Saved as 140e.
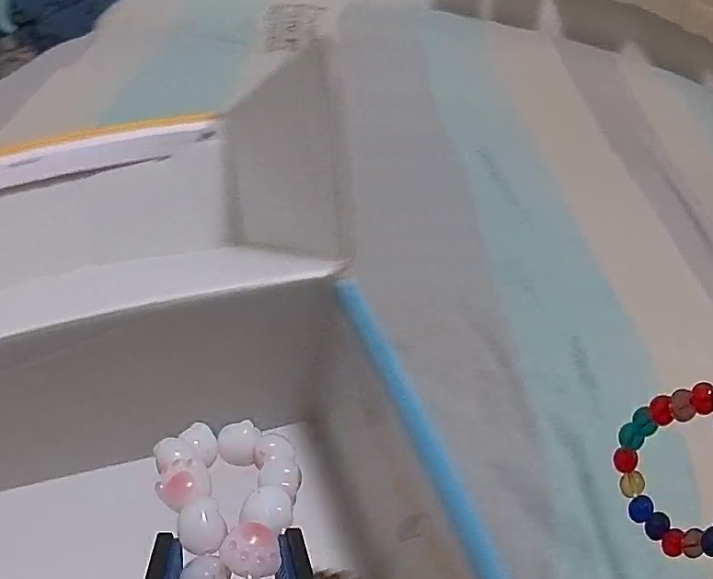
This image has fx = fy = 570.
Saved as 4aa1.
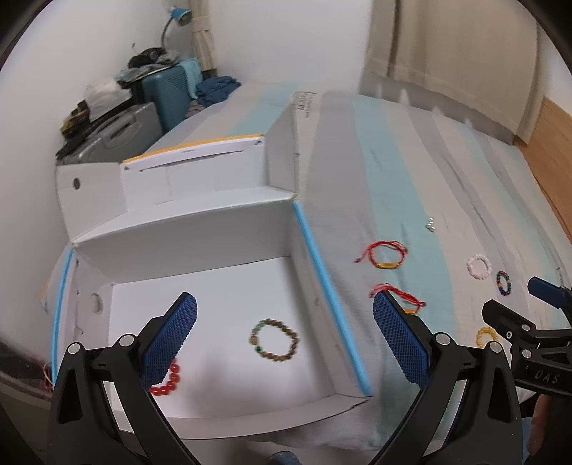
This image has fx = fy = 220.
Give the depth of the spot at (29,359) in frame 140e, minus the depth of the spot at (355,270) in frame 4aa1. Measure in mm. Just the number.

-104

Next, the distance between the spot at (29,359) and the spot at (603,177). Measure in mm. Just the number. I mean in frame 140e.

738

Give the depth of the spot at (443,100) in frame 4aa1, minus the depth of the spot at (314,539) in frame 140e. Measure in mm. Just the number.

559

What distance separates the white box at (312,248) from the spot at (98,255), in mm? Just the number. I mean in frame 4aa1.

307

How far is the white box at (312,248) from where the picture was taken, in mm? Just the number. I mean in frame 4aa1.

221

